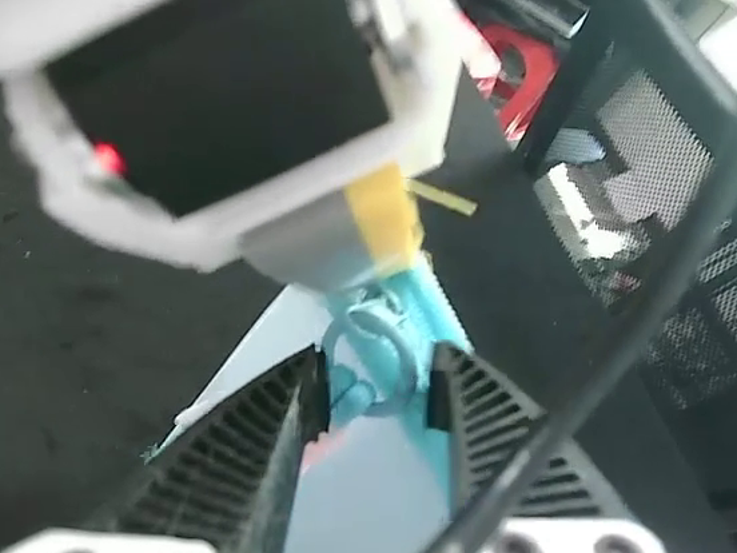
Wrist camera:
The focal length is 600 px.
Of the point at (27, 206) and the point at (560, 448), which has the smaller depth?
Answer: The point at (560, 448).
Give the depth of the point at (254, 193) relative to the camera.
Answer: 10.2 cm.
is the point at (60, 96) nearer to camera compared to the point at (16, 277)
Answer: Yep.
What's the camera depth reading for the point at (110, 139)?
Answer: 9.3 cm.
